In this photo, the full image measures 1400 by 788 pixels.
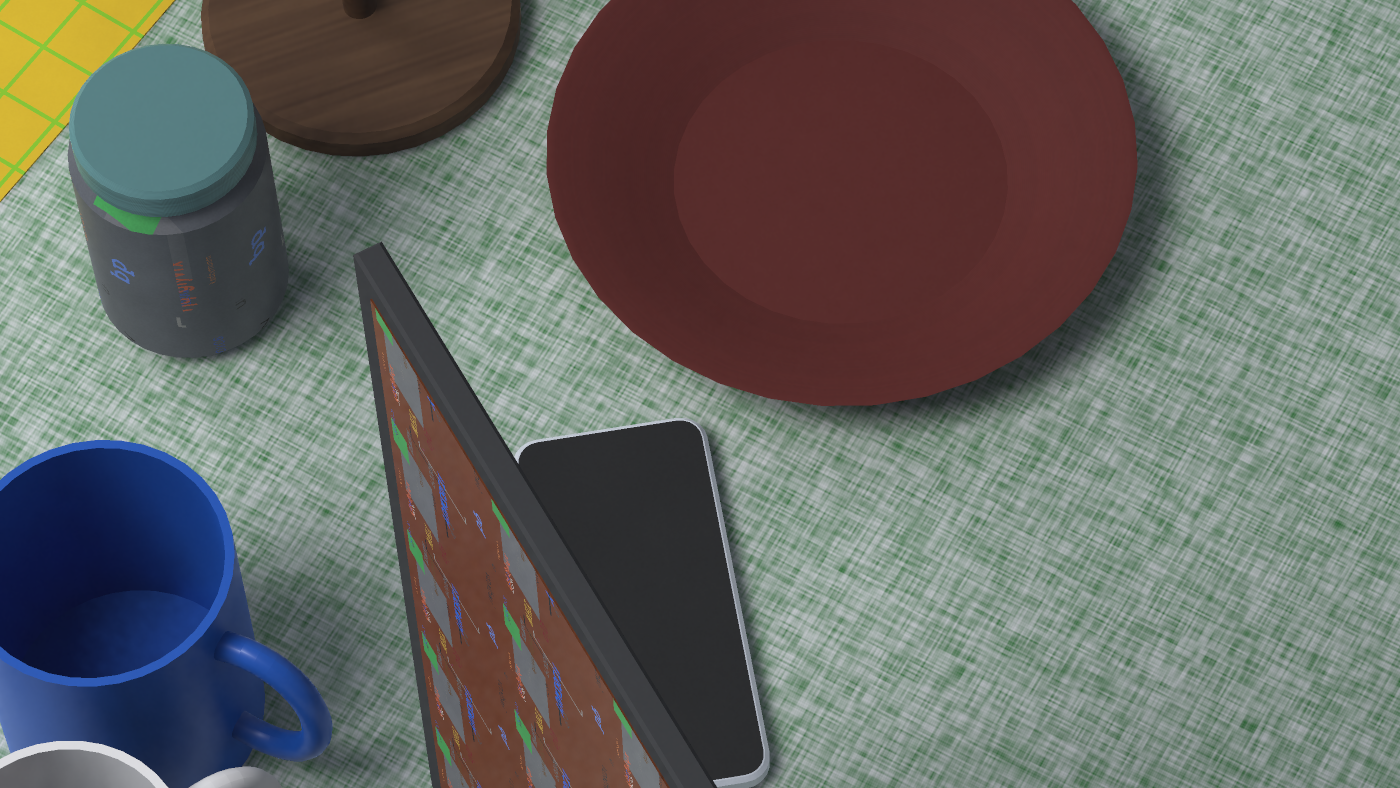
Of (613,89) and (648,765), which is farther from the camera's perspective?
(613,89)

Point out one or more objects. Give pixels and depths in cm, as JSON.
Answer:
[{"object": "plate", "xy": [841, 185], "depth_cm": 169.6}, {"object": "phone", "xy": [662, 574], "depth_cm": 161.5}]

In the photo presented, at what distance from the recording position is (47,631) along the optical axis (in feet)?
5.289

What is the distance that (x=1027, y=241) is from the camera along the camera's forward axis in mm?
1678

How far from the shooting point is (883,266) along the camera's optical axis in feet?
5.508

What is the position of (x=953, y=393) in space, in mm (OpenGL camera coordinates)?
(88, 0, -1658)

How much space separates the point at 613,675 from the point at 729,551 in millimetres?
502

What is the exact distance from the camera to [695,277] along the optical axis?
5.493 feet

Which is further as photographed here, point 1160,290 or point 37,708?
point 1160,290

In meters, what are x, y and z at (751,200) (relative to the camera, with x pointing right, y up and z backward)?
(0.018, 0.069, -1.693)

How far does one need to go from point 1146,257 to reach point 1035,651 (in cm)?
16.2

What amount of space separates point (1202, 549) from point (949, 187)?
166 mm

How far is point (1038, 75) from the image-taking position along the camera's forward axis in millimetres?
1707

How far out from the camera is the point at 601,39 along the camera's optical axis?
170.5cm

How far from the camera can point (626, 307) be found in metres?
1.650

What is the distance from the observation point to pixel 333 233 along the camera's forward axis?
5.555 feet

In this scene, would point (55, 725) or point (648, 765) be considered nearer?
point (648, 765)

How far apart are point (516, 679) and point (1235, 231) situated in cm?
53.0
